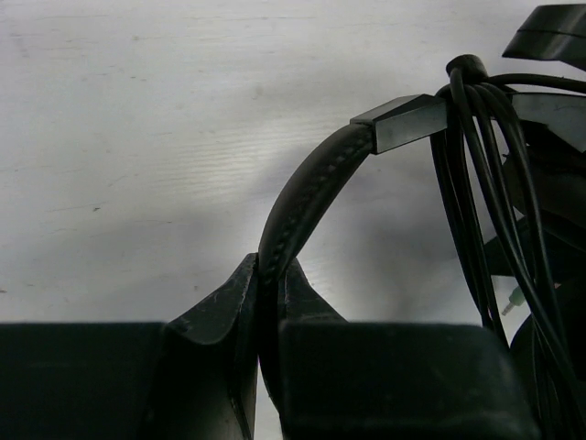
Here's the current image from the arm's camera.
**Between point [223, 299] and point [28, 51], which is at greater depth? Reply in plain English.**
Point [28, 51] is more distant.

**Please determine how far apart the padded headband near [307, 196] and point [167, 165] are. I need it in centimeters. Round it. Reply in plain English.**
My estimate is 12 centimeters.

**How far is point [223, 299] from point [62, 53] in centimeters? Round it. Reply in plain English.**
roughly 17 centimeters

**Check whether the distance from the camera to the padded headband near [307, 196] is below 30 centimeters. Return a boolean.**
True

